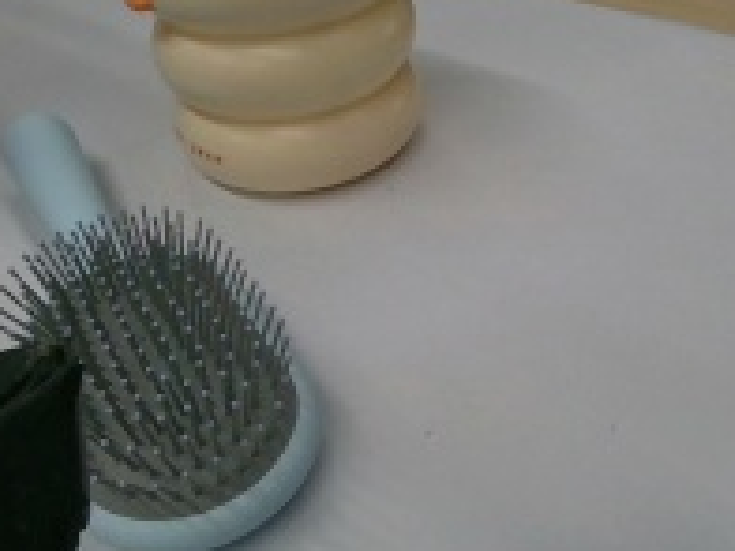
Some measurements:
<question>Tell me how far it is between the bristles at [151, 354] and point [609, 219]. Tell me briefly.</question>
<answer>17.0 centimeters</answer>
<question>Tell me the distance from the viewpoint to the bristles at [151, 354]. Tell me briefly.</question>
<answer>That's 20.9 centimeters.</answer>
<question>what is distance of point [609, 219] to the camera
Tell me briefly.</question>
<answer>Around 29.2 centimeters.</answer>
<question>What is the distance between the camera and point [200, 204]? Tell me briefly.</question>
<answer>Estimated at 33.0 centimeters.</answer>
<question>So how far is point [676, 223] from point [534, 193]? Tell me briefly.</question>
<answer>My estimate is 5.4 centimeters.</answer>
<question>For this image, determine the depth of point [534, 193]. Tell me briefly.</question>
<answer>The depth is 31.0 centimeters.</answer>
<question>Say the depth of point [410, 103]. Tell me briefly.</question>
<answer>Estimated at 32.7 centimeters.</answer>
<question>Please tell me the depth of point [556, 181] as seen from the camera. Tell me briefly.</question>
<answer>It's 31.4 centimeters away.</answer>
